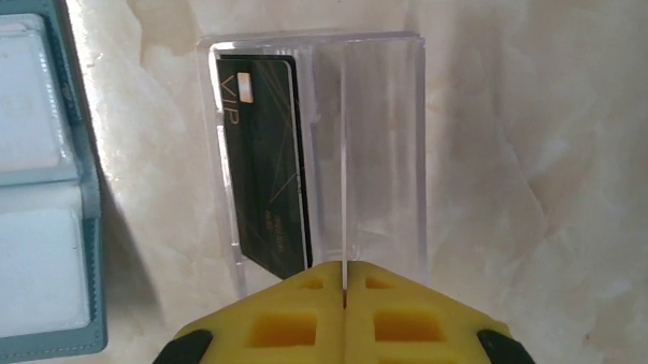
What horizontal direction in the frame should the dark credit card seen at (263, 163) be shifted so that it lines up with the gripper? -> right
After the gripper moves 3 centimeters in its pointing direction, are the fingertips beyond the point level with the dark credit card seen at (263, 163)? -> no
